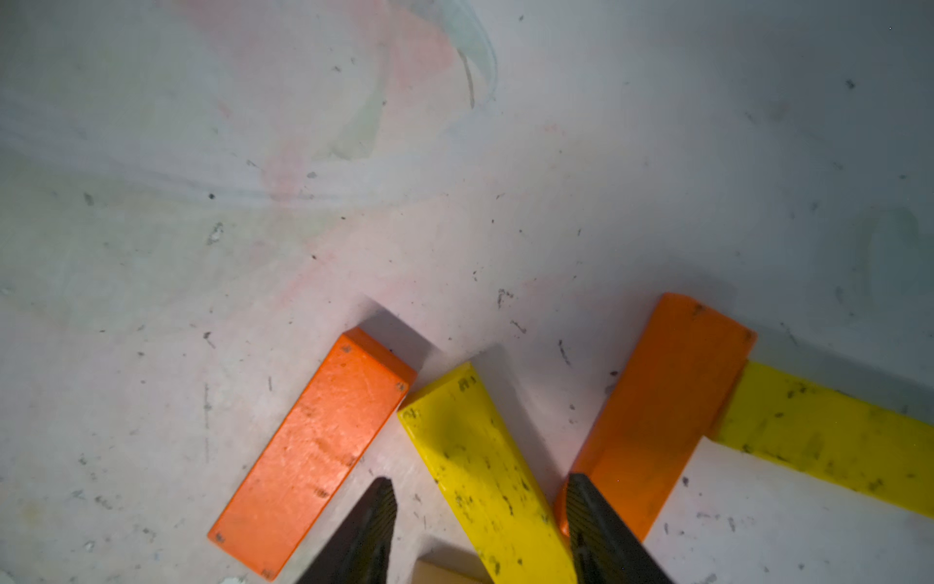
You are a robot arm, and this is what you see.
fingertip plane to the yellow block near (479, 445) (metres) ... 0.021
